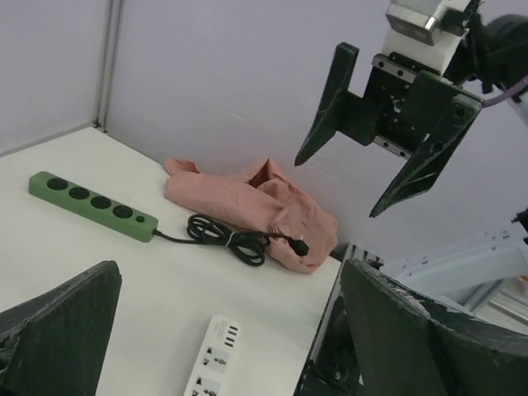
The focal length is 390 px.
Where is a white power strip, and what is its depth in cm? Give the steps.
Location: (208, 380)
Endpoints: (193, 367), (229, 381)
Size in pixels = √((229 − 193)² + (381 − 367)²) = 39 px
Actual size ≈ 5.1 cm
Distance from the camera = focal length × actual size / size in pixels = 390 × 5.1 / 39 = 51.0 cm
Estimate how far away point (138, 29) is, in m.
0.89
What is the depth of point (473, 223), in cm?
79.3
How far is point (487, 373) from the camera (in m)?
0.06
